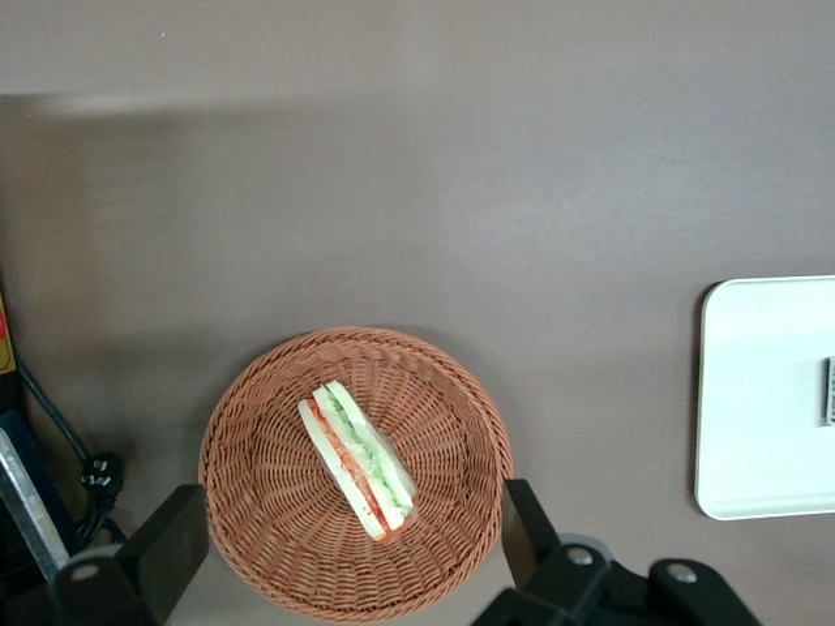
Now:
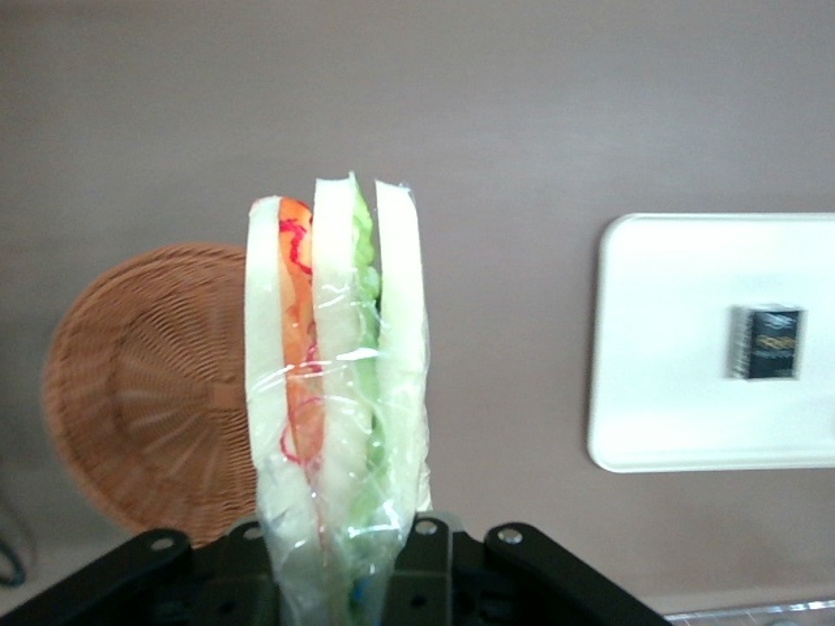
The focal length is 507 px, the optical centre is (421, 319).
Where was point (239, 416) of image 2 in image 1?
hidden
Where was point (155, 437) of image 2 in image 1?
[290, 507]
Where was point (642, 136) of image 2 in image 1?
[734, 208]
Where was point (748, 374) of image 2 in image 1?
out of view
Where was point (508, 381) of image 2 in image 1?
[617, 437]
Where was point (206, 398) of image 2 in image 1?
hidden
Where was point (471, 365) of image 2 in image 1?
[583, 424]
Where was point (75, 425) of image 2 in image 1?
[223, 501]
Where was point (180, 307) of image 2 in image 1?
[317, 383]
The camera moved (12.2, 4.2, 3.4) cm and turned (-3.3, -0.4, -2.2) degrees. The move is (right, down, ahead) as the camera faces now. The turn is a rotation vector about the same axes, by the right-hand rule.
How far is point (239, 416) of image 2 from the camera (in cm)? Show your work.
Match in image 1: hidden, so can't triangulate
Depth by eye ≈ 48.9 cm
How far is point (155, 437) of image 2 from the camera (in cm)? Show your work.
Match in image 1: (290, 507)
Lens distortion: small
With the camera's turn undone = (290, 507) rotated by (3.3, 0.4, 2.2) degrees = (290, 469)
Disparity in x = 290 - 155 = 135 px
Pixels from centre = 290 - 421 = -131 px
Depth = (focal length * move right - pixels from centre * move ahead) / disparity = (507 * 12.2 - (-131) * 3.4) / 135 = (6185.4 - (-445.4)) / 135 = 6630.8 / 135 = 49.1 cm
